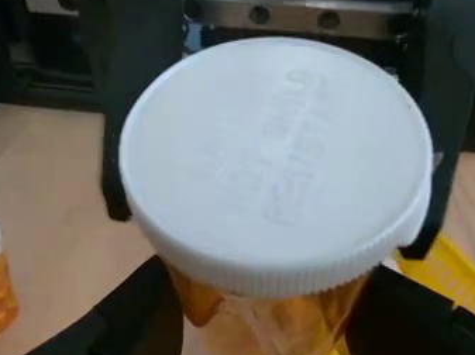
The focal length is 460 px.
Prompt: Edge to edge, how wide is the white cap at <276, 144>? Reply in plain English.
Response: Probably around 43 millimetres.

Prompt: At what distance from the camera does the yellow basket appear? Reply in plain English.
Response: I'd estimate 281 millimetres.

